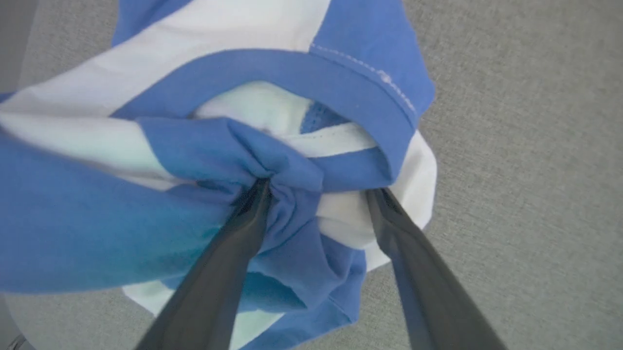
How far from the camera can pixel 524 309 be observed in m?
0.111

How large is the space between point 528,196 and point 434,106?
6.0 cm

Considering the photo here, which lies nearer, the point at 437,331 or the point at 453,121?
the point at 437,331

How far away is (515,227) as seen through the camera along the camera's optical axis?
106 millimetres

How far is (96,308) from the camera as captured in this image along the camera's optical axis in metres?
0.144

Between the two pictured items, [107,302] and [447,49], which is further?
[107,302]

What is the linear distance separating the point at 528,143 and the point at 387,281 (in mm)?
90

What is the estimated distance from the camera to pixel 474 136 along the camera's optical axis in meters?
0.103

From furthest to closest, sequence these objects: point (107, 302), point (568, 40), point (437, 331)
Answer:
1. point (107, 302)
2. point (568, 40)
3. point (437, 331)

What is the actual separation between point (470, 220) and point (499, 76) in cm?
6.5

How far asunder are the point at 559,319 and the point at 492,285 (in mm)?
43

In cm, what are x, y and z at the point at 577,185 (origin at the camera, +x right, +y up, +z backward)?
(12.0, -0.9, -10.1)

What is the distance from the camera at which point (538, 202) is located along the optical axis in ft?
0.340

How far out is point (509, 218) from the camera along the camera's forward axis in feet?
0.347

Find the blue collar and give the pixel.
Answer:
[272, 68]

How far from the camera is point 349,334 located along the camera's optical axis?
123 mm

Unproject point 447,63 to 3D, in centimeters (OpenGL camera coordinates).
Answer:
(5.8, 4.4, -10.1)

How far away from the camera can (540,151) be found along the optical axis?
3.98 inches
